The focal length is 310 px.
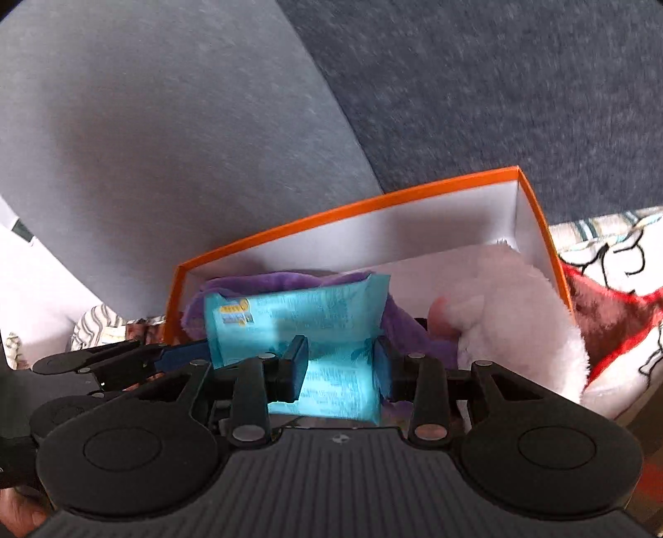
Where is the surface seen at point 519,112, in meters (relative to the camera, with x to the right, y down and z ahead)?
(0.115, -0.100, 0.157)

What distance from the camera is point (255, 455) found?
0.049 m

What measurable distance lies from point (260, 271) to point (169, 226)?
4.47 inches

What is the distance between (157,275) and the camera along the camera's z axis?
1.204 ft

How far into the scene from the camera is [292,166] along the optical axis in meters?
0.214

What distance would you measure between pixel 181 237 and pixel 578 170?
370 mm

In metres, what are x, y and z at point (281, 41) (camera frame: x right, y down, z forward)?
(-0.035, -0.131, 0.142)

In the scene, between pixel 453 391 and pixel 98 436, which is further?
pixel 453 391

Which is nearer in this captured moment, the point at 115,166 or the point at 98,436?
the point at 98,436

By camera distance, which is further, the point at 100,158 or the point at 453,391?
the point at 100,158

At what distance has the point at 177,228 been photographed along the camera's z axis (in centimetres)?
28.5

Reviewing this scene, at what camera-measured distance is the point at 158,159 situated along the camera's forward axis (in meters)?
0.219

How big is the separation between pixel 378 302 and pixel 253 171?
14.6 centimetres

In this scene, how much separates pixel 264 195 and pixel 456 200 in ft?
0.475

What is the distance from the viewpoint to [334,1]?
0.124 metres

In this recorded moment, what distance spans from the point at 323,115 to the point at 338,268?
131mm

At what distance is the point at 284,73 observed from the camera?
0.519ft

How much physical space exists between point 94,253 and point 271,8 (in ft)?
1.396

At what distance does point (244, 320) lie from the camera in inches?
6.37

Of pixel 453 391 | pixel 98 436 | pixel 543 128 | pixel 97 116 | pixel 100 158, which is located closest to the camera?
pixel 98 436

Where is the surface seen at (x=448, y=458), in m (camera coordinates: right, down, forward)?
(0.020, 0.036, 0.048)

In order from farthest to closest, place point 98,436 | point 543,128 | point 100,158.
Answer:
point 100,158 > point 543,128 > point 98,436

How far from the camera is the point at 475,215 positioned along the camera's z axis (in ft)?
0.647
